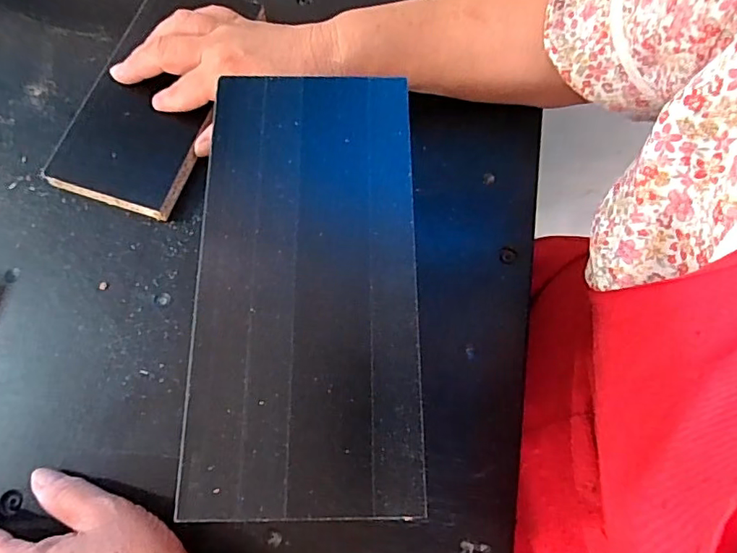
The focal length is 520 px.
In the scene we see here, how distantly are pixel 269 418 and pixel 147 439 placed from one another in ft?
0.554

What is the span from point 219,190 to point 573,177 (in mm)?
663

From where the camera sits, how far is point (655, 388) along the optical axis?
0.240 meters

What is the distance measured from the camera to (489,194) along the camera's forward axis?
386mm

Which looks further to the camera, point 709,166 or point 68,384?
point 68,384

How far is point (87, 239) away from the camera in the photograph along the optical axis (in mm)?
367

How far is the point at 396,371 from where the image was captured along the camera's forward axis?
20.3 cm

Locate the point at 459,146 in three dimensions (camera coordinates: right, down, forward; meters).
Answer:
(0.069, -0.098, 0.394)

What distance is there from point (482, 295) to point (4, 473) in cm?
32.2

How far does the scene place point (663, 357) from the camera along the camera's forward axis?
0.239 m

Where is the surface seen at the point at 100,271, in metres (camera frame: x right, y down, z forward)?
(-0.184, -0.003, 0.359)

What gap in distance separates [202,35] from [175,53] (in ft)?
0.073

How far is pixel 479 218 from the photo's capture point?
0.379m

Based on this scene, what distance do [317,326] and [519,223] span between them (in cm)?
22.1

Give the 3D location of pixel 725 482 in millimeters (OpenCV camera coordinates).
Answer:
(135, 78, 198)

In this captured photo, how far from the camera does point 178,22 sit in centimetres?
36.9

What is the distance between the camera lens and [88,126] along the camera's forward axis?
375 millimetres

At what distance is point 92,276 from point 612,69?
0.371 metres

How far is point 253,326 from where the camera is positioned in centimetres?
20.7

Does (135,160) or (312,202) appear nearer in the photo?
(312,202)

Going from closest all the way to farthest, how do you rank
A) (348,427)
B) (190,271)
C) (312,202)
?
(348,427) < (312,202) < (190,271)

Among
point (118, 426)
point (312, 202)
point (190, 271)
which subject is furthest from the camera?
point (190, 271)

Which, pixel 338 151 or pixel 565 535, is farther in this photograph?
pixel 565 535
